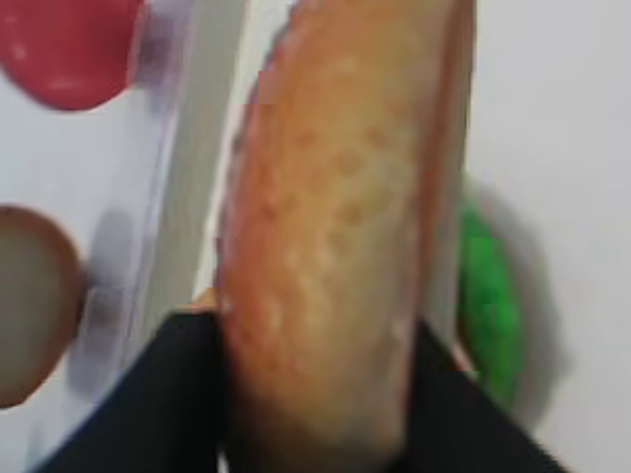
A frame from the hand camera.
<question>How far back from the lens is the bun at (344, 184) in centimetres?</question>
<answer>9.8 cm.</answer>
<question>The point at (242, 282) further away than the point at (71, 403)?</question>
<answer>No.</answer>
<question>which is deeper the point at (121, 157) or the point at (588, 173)</question>
<answer>The point at (121, 157).</answer>
